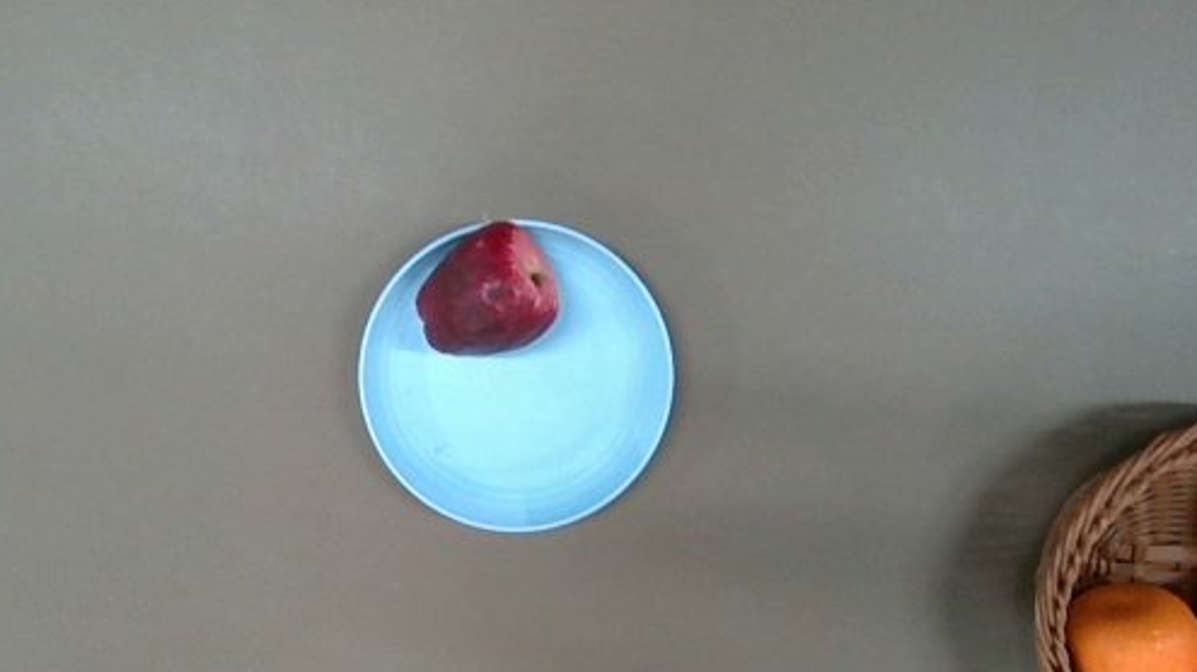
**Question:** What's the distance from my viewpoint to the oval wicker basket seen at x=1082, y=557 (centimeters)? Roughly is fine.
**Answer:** Somewhere near 55 centimeters.

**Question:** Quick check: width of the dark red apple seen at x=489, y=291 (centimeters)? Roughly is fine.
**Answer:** Around 8 centimeters, I'd say.

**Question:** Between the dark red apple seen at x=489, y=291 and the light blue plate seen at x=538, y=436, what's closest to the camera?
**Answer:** That's the dark red apple.

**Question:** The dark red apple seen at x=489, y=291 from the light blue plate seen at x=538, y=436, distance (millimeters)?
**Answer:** I'd say 125 millimeters.

